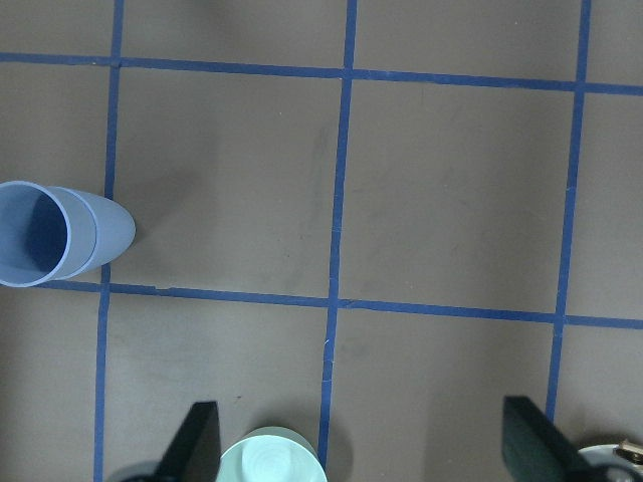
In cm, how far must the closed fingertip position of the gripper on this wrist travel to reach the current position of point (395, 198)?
34.9

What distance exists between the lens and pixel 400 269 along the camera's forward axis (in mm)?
493

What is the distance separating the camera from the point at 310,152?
48.6 centimetres

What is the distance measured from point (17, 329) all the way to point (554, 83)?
62.7cm

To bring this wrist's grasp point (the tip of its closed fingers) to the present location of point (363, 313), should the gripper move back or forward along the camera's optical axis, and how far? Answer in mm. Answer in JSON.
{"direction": "forward", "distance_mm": 336}

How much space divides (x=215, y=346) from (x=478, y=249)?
0.299 meters

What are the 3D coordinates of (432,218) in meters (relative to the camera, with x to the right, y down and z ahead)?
(0.115, -0.025, 0.488)

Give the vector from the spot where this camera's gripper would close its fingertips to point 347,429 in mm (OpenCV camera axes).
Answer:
(14, 145, 346)

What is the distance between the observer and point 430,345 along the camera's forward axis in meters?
0.497

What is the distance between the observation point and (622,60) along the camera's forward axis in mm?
468

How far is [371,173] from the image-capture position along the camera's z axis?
1.594 feet

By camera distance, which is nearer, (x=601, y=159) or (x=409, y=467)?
(x=601, y=159)

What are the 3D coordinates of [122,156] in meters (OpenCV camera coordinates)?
(-0.212, -0.091, 0.493)

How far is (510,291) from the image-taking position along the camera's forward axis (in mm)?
490

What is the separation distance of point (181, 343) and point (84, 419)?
0.140 m

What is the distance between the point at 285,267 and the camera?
497 mm

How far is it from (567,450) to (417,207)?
15.21 inches

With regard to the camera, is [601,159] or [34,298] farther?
[34,298]

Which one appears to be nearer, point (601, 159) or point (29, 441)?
point (601, 159)

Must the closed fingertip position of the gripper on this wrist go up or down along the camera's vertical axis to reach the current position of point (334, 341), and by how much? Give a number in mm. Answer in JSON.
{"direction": "down", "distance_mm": 49}

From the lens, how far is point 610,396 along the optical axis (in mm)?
494

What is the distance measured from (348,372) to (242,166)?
246mm

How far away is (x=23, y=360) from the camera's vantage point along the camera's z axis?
512 millimetres

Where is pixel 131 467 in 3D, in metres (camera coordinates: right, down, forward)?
(-0.213, 0.250, 0.517)
